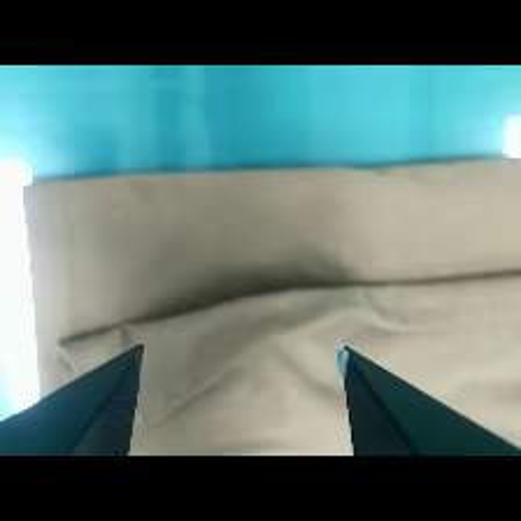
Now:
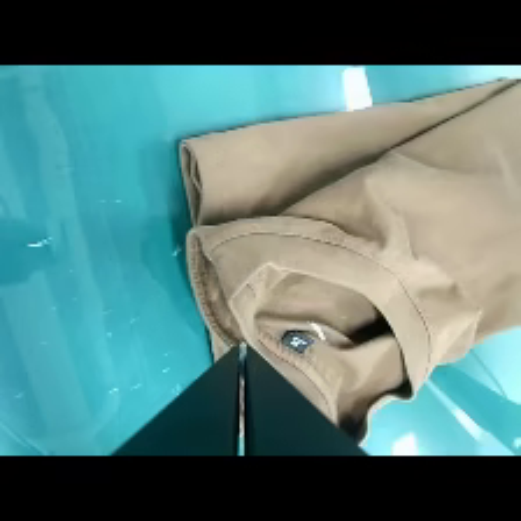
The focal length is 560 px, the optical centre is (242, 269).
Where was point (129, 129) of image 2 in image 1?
[180, 146]
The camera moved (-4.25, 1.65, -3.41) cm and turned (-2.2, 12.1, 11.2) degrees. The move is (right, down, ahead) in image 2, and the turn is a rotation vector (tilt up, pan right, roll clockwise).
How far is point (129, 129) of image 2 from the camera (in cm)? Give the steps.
Match in image 1: (180, 146)
Lens distortion: small
Corrected for the turn = (180, 146) rotated by (2.2, -12.1, -11.2) degrees = (28, 144)
Disparity in x = 28 - 129 = -101 px
Pixels from centre = 28 - 242 = -214 px
Depth = (focal length * move right - pixels from centre * move ahead) / disparity = (560 * (-4.25) - (-214) * (-3.41)) / (-101) = (-2380 - 729.74) / (-101) = -3109.74 / (-101) = 30.8 cm
